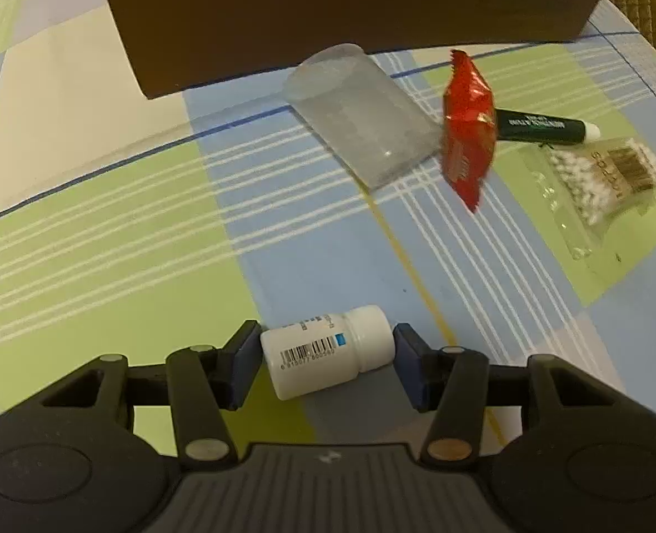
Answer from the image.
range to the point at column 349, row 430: 6.2 inches
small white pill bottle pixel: column 326, row 350
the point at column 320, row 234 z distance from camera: 7.4 inches
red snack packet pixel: column 469, row 131
